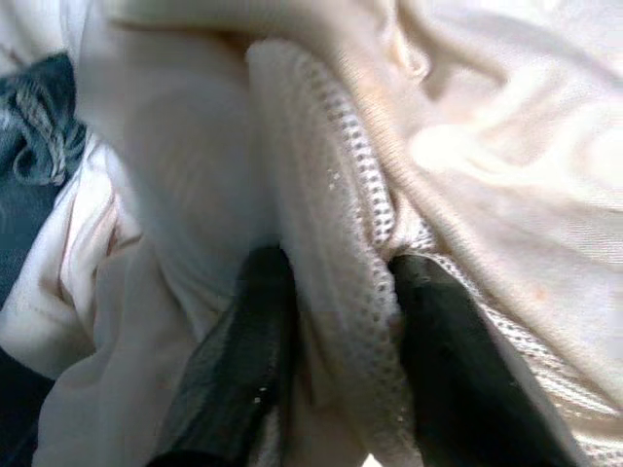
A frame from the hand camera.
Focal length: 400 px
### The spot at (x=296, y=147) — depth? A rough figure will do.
Roughly 3 inches.

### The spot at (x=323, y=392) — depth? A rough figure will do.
Roughly 3 inches.

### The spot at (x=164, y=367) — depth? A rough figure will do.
Roughly 4 inches.

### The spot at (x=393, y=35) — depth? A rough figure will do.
Roughly 4 inches.

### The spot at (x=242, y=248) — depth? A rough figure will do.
Roughly 3 inches.

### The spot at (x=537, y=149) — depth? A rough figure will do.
Roughly 4 inches.

